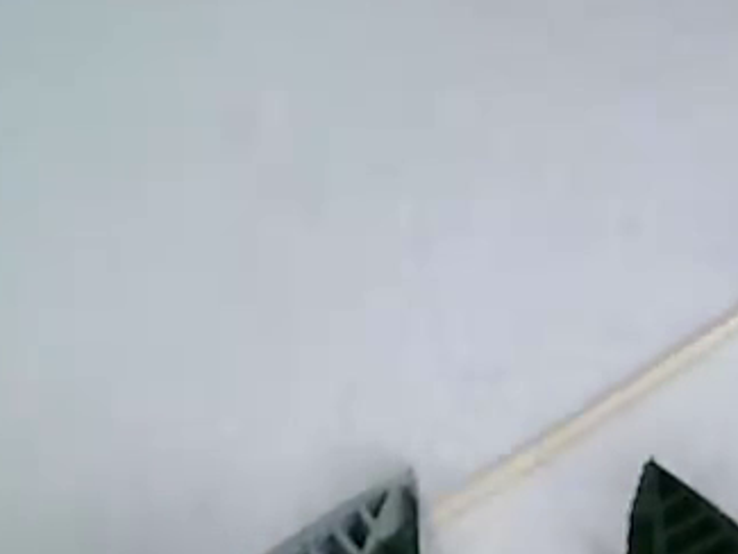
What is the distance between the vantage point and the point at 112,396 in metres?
0.266

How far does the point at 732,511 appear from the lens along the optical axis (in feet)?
0.763

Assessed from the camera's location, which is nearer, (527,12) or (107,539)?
(107,539)

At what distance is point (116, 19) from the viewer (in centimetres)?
37.7

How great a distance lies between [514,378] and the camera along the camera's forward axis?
0.261 metres

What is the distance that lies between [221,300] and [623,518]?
0.121 metres

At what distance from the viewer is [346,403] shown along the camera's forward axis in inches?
10.23

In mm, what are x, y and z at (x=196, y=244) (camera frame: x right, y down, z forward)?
(-49, -9, 299)

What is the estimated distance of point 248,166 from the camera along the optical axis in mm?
321

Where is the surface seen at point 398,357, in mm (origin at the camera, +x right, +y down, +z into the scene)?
(8, 21, 268)

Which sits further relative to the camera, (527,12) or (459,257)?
(527,12)

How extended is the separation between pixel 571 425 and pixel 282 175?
0.122 m

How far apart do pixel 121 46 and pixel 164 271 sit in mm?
110

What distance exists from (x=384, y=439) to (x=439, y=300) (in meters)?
0.046

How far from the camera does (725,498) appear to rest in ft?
0.771

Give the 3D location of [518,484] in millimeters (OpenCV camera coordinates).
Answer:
(35, 49, 240)

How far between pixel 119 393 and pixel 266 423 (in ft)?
0.128

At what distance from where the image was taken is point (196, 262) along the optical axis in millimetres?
295

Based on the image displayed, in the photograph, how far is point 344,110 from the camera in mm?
339

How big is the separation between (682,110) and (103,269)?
0.186m

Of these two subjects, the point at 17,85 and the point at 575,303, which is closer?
the point at 575,303
